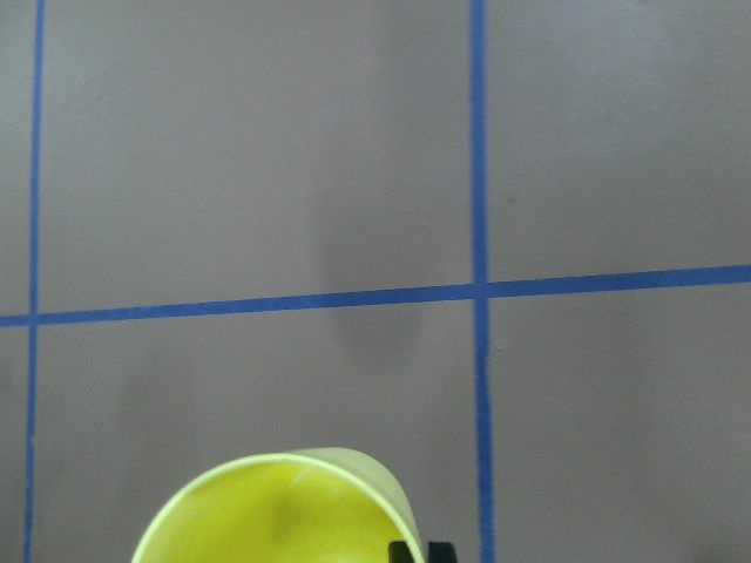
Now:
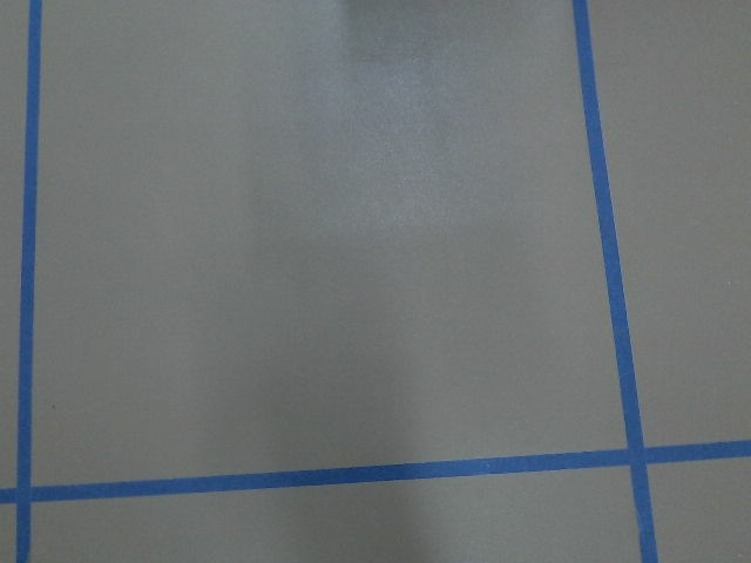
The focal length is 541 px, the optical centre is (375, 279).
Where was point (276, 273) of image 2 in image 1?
out of view
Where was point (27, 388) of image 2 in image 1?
[482, 184]
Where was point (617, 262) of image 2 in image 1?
out of view
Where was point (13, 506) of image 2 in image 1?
[474, 301]
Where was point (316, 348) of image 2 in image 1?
out of view
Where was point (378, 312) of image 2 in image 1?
out of view
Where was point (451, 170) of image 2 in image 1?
out of view
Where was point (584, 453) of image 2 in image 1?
out of view
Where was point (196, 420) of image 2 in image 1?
[687, 208]
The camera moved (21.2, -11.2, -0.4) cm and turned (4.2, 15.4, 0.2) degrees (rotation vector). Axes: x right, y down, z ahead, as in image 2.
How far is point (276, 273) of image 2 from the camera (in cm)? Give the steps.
Match in image 1: out of view, so can't triangulate
Estimated depth ≈ 37.1 cm
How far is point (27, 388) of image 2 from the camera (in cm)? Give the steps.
Match in image 1: (482, 184)
Lens distortion: small
With the camera's turn undone = (482, 184) rotated by (-4.2, -15.4, -0.2) degrees = (335, 226)
Shift in x = 335 − 27 = 308 px
Pixels from centre = 335 − 375 = -40 px
Depth = (focal length × move right − pixels from centre × move ahead) ÷ shift = (541 × 21.2 − (-40) × (-0.4)) ÷ 308 = (11469.2 − 16) ÷ 308 = 11453.2 ÷ 308 = 37.2 cm
